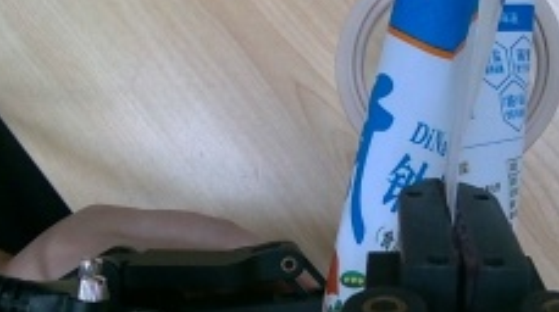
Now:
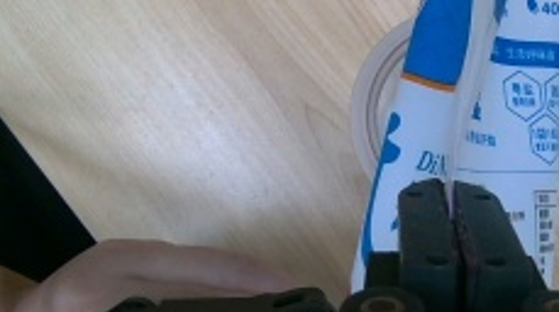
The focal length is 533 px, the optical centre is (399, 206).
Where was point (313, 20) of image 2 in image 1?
out of view
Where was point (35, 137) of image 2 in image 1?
[23, 121]
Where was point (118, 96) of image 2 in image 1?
[107, 78]
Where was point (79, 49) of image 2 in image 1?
[69, 33]
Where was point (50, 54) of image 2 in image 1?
[40, 38]
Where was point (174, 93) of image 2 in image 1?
[164, 74]
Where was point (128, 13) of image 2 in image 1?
out of view
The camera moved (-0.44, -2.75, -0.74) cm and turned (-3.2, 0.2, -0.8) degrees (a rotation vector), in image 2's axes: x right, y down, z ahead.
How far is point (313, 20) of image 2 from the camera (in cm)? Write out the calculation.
Same point in image 1: out of view, so can't triangulate
Estimated depth ≈ 28.1 cm
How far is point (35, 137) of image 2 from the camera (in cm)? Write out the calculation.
Same point in image 1: (23, 121)
Lens distortion: small
With the camera's turn undone = (23, 121) rotated by (3.2, -0.2, 0.8) degrees = (18, 85)
Disparity in y = 85 - 137 = -52 px
Pixels from centre = 85 - 206 = -121 px
Depth = (focal length * move down - pixels from centre * move ahead) / disparity = (533 * (-2.75) - (-121) * (-0.74)) / (-52) = (-1465.75 - 89.54) / (-52) = -1555.29 / (-52) = 29.9 cm
